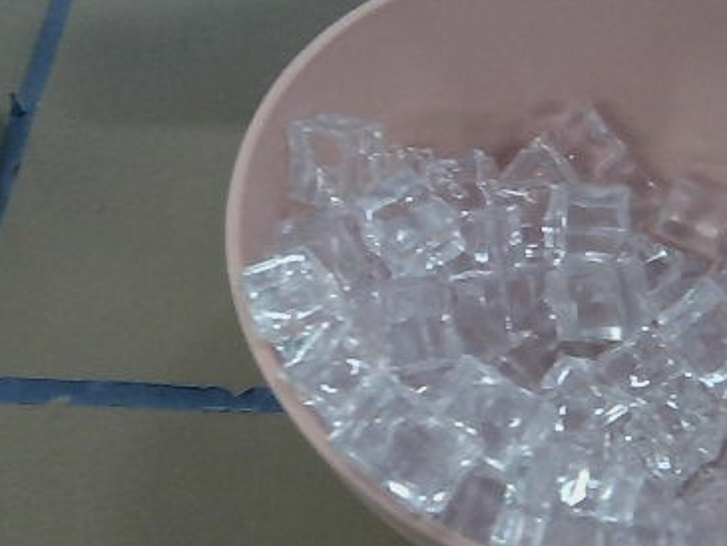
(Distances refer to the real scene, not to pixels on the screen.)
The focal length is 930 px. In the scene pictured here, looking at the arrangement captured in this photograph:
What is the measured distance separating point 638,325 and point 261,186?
0.365ft

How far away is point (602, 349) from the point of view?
25.7 cm

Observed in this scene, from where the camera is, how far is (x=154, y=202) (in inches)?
14.40

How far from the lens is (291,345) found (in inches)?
8.60

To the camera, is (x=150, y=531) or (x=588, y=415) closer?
(x=588, y=415)

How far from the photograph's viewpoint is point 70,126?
39.0 cm

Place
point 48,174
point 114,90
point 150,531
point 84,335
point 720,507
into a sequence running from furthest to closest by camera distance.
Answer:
point 114,90, point 48,174, point 84,335, point 150,531, point 720,507

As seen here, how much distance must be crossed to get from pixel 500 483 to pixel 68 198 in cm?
22.7

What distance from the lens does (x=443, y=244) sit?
0.269 m

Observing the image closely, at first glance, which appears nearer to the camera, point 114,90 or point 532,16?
point 532,16

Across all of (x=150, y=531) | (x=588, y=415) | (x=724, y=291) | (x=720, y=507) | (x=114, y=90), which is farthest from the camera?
(x=114, y=90)

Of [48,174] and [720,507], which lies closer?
[720,507]

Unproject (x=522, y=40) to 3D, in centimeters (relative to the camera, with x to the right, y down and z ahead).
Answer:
(5.1, -7.5, 30.0)

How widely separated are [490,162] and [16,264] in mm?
180

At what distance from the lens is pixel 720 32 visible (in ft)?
0.940

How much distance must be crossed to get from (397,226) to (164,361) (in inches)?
4.20

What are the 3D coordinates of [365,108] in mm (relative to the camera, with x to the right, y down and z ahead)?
(1, -51, 290)

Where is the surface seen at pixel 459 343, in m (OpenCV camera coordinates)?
(0.027, 0.020, 0.256)

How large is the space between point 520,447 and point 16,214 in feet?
0.762

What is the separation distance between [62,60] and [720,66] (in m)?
0.273

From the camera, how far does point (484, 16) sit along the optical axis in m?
0.294

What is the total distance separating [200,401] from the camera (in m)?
0.316

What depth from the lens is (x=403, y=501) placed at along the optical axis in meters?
0.196
